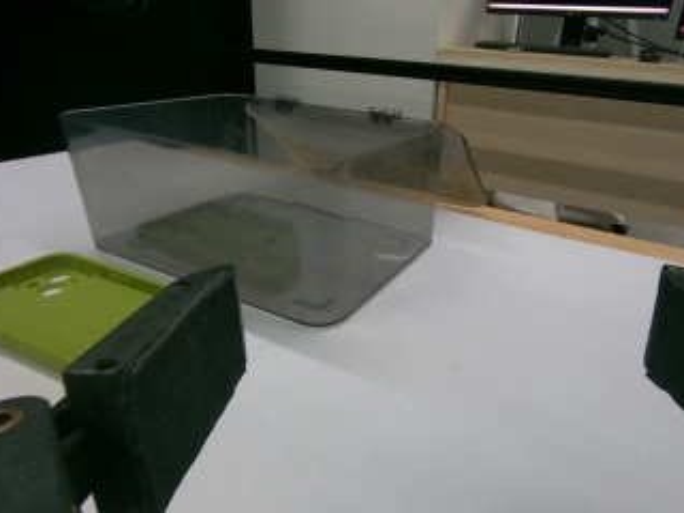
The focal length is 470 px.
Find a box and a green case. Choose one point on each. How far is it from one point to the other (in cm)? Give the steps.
Box: at (283, 187), depth ≈ 24.0 cm
Green case: at (43, 308), depth ≈ 27.5 cm
Gap in the image plane ≈ 16.6 cm
Depth gap = 27.5 - 24.0 = 3.5 cm
Distance = √(gap in the image plane² + depth gap²) = √(16.6² + 3.5²) = 17.0 cm
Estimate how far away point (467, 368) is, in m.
0.249
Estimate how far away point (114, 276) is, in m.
0.302
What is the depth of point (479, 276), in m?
0.345
